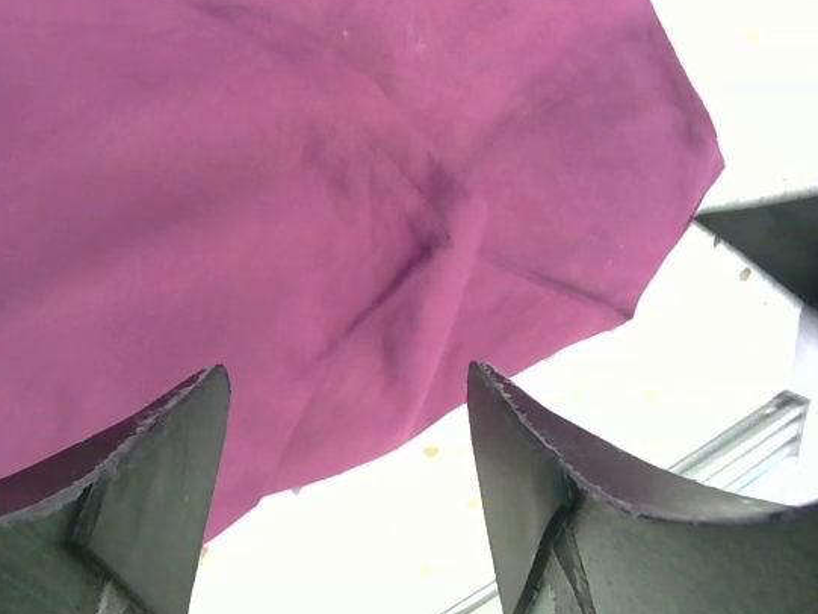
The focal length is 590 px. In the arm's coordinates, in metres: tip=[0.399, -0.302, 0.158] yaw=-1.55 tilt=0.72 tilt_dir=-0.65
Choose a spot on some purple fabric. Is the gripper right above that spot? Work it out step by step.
Purple fabric: at (182, 103)
Spot straight below the gripper: (208, 245)
Error right in the picture ≈ -0.007 m
Error up in the picture ≈ 0.062 m
Picture right, in the arm's axes = (cos(yaw), sin(yaw)) = (cos(-1.55), sin(-1.55)) = (0.021, -1.000)
Picture up, in the arm's axes = (-sin(yaw), cos(yaw)) = (1.000, 0.021)
Move = error right × picture right + error up × picture up = -0.007 × (0.021, -1.000) + 0.062 × (1.000, 0.021) = (0.062, 0.008) m
Goal = tip + move = (0.399, -0.302) + (0.062, 0.008) = (0.461, -0.294) m
Distance to move = √(0.062² + 0.008²) = 0.063 m
Lined up (within 0.02 m)? 0.063 ≥ 0.02, so no
